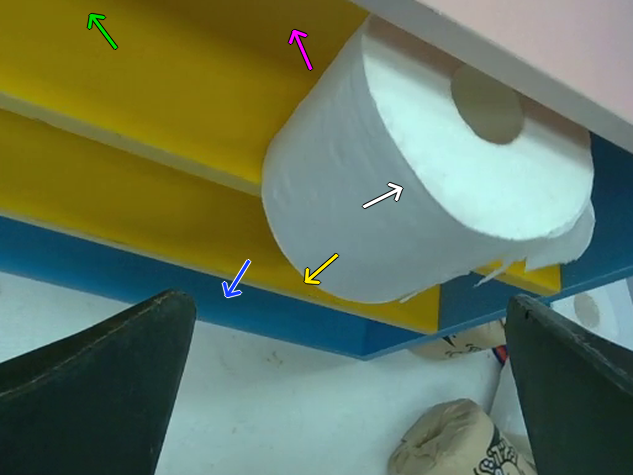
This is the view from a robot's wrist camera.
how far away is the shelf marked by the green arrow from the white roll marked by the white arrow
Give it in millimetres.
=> 175 mm
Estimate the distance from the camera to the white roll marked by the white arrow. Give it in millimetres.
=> 177 mm
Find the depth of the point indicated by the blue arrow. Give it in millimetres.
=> 516 mm
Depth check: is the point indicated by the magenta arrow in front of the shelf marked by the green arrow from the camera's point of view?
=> No
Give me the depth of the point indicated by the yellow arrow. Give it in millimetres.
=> 402 mm
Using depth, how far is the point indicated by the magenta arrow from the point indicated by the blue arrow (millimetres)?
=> 282 mm
